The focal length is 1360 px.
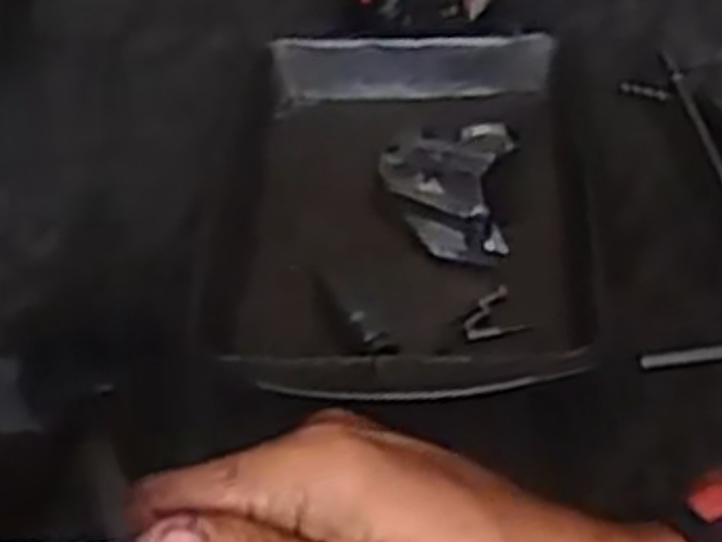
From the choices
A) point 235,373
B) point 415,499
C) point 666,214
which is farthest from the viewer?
point 666,214

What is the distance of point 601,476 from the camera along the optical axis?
72.8cm

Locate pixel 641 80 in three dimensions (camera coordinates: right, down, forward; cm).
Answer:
(20.1, -13.6, 96.0)

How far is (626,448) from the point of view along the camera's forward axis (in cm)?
73.8

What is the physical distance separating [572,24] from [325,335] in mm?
388

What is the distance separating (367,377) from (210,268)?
137 mm

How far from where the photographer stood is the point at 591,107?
932mm

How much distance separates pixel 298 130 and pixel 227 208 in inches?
4.47

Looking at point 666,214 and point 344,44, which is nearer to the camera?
point 666,214

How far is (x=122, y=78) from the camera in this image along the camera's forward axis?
3.452 ft

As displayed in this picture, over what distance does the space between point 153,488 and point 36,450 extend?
441 mm

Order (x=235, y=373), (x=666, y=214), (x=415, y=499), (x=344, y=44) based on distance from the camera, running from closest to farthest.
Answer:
(x=415, y=499)
(x=235, y=373)
(x=666, y=214)
(x=344, y=44)

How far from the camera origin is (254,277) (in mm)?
810

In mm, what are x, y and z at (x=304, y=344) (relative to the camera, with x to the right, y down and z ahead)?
(-32, 41, 764)

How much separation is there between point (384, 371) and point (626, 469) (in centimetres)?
14.2

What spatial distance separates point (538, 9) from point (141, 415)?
0.510m

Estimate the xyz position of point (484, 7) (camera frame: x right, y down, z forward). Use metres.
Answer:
(0.093, -0.198, 1.008)

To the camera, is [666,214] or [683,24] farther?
[683,24]

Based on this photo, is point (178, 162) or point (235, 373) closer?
point (235, 373)

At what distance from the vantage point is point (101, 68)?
105.9cm

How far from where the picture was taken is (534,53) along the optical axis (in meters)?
0.939

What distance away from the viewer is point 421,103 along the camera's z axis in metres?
0.980

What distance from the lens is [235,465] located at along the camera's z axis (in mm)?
319
